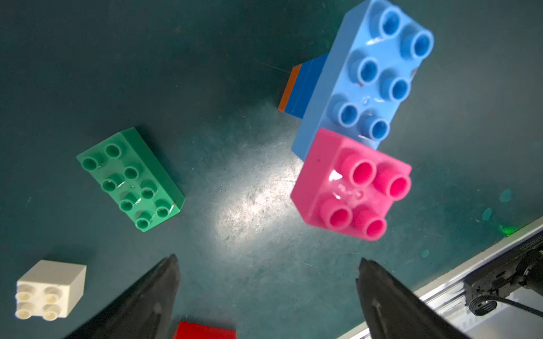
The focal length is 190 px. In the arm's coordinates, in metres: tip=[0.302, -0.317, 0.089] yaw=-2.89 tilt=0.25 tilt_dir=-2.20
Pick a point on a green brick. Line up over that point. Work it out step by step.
Green brick: pixel (121, 163)
Spot straight below the gripper: (253, 199)
Gap right in the picture: about -0.085 m
Gap up in the picture: about 0.042 m
Picture right, in the arm's axes = (cos(yaw), sin(yaw)) = (cos(-2.89), sin(-2.89)) = (-0.969, -0.249)
Picture up, in the arm's axes = (-sin(yaw), cos(yaw)) = (0.249, -0.969)
Move = gap right * picture right + gap up * picture up = -0.085 * (-0.969, -0.249) + 0.042 * (0.249, -0.969) = (0.093, -0.020) m
New position = tip + move = (0.302, -0.317) + (0.093, -0.020) = (0.395, -0.337) m
Distance to move = sqrt(0.093^2 + (-0.020)^2) = 0.095 m
Lined up to begin with (within 0.02 m)? 0.095 >= 0.02, so no
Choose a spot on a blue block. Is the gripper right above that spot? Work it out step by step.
Blue block: pixel (381, 47)
Spot straight below the gripper: (253, 199)
Gap right in the picture: about 0.042 m
Gap up in the picture: about 0.095 m
Picture right, in the arm's axes = (cos(yaw), sin(yaw)) = (cos(-2.89), sin(-2.89)) = (-0.969, -0.249)
Picture up, in the arm's axes = (-sin(yaw), cos(yaw)) = (0.249, -0.969)
Move = gap right * picture right + gap up * picture up = 0.042 * (-0.969, -0.249) + 0.095 * (0.249, -0.969) = (-0.017, -0.103) m
New position = tip + move = (0.302, -0.317) + (-0.017, -0.103) = (0.285, -0.420) m
Distance to move = sqrt((-0.017)^2 + (-0.103)^2) = 0.104 m
Lined up (within 0.02 m)? 0.104 >= 0.02, so no
